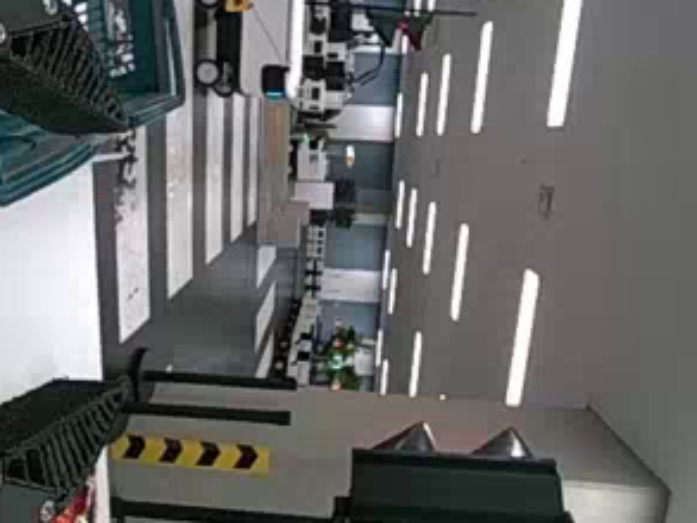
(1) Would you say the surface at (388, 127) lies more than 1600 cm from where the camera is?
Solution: no
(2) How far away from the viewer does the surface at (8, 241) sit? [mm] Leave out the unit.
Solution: 477
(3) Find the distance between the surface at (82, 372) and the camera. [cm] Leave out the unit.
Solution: 64.7
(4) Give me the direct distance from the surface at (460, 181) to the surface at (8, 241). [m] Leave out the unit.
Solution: 6.953
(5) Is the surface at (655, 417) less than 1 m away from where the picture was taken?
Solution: no
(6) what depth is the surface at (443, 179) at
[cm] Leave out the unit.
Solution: 808.7
